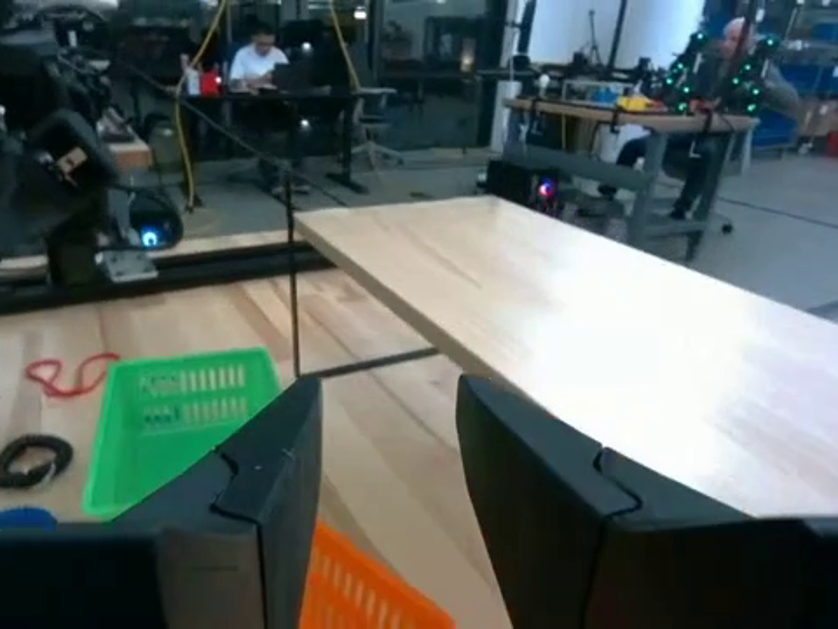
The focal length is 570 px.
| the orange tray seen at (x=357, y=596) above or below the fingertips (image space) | Below |
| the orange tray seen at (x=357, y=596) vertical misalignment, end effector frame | Down by 6.2 inches |
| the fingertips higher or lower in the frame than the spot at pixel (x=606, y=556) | Higher |
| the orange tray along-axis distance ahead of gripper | 4.0 inches |
